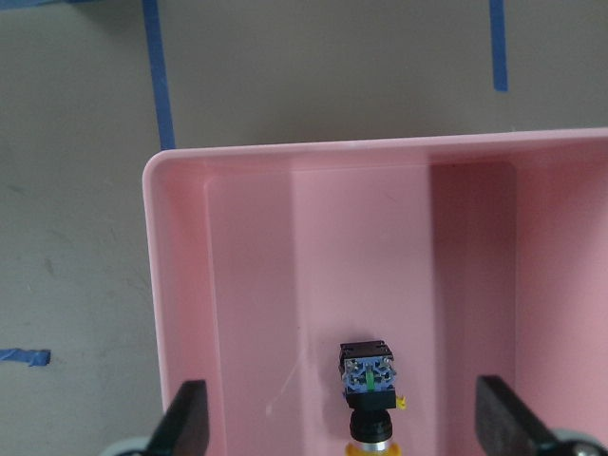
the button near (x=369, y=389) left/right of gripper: Right.
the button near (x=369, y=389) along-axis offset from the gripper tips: 123 millimeters.
